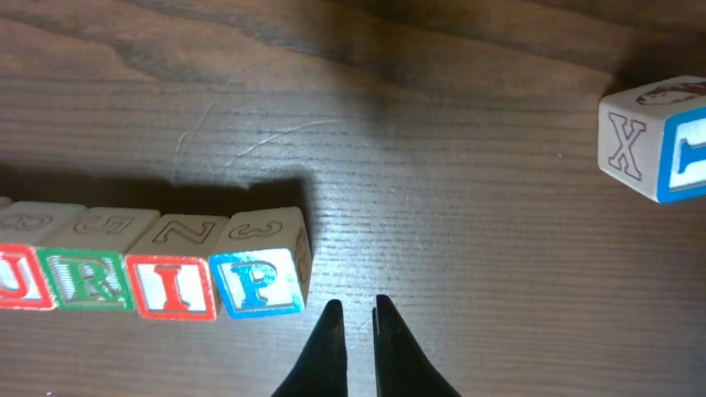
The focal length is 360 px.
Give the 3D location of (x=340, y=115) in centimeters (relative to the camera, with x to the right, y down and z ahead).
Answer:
(-0.3, -3.0, 13.3)

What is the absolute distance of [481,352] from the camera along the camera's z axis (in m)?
0.186

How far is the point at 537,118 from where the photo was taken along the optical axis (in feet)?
0.437

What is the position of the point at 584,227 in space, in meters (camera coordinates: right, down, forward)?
(0.101, 0.013, 0.153)

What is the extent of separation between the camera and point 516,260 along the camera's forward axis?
16.1 cm

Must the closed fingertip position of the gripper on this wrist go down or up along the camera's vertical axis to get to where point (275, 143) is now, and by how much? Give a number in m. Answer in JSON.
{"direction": "up", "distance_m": 0.055}

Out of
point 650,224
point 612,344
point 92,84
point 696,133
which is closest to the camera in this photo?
point 696,133

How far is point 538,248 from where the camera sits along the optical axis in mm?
158

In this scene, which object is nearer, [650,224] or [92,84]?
[92,84]

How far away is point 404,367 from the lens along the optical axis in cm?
6.0

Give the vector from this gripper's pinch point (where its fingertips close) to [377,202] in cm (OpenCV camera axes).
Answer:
(1.2, -3.3, 5.4)

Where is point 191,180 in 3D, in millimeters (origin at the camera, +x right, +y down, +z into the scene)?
(-64, -7, 144)

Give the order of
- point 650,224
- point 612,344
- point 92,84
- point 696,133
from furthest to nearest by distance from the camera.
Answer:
point 612,344 > point 650,224 > point 92,84 > point 696,133

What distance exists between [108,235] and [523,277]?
0.175m

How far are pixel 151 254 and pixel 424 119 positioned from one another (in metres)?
0.109

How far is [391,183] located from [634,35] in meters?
0.098

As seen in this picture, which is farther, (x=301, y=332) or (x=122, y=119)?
(x=301, y=332)

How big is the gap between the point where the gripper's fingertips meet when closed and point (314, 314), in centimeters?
8.5

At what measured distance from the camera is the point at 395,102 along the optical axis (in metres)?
0.131

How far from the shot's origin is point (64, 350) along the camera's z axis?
7.33 inches

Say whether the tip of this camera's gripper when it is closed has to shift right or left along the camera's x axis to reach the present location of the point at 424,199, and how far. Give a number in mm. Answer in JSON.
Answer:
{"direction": "right", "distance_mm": 31}

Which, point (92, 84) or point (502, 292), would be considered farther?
point (502, 292)

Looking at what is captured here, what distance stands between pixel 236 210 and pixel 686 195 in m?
0.160

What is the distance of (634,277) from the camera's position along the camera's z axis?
165 millimetres

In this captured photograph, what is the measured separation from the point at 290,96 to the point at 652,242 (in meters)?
0.167

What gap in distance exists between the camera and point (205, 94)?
130mm
